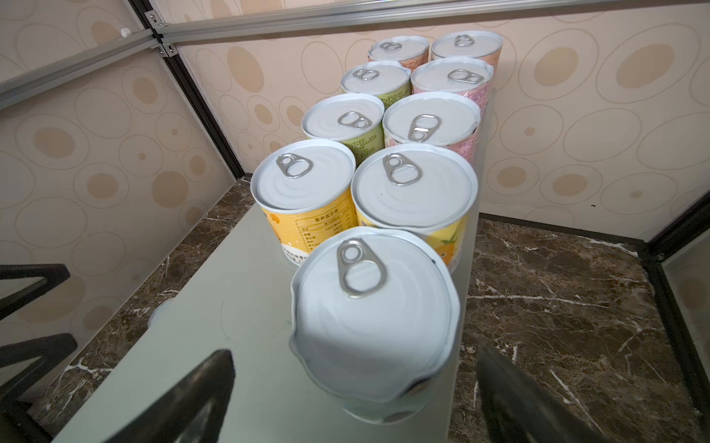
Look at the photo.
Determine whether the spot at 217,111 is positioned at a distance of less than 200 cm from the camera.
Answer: Yes
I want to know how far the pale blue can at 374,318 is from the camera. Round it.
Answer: Estimated at 10 cm.
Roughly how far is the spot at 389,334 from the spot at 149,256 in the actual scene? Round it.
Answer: The distance is about 88 cm.
